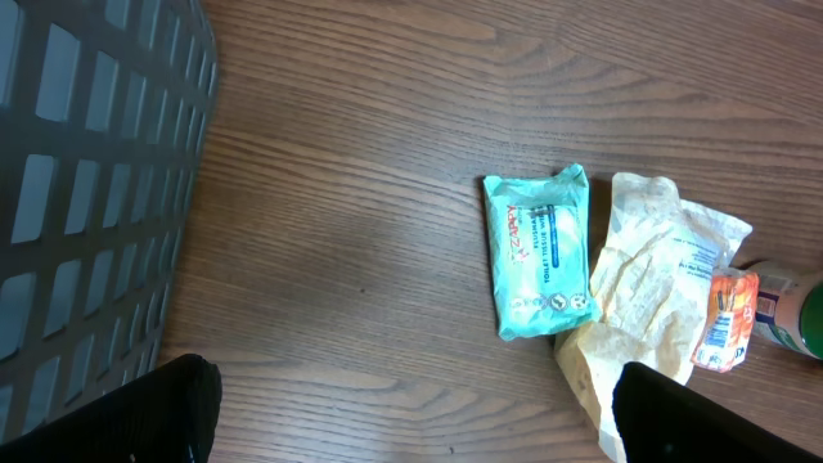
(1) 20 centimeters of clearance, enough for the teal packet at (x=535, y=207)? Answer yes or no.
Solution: yes
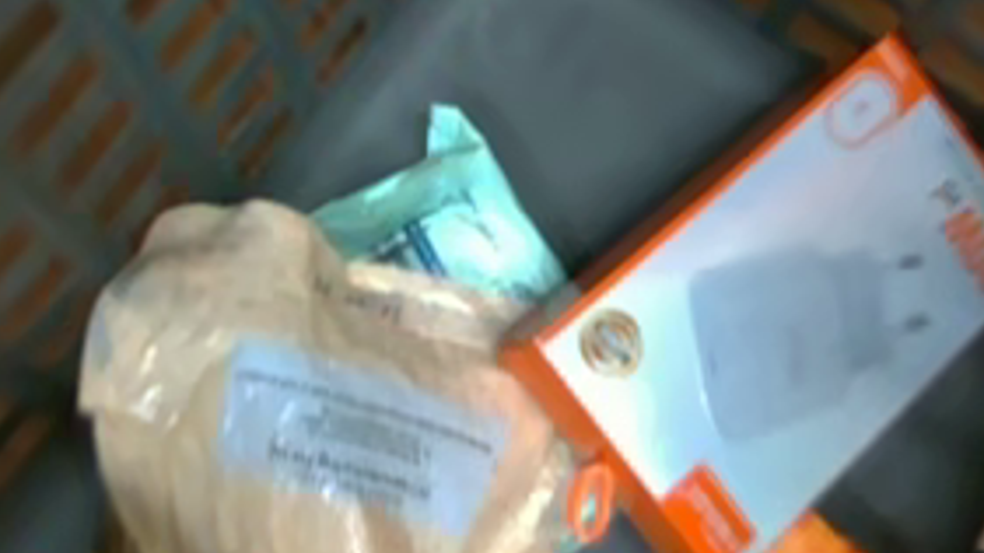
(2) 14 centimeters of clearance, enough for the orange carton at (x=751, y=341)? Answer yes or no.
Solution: yes
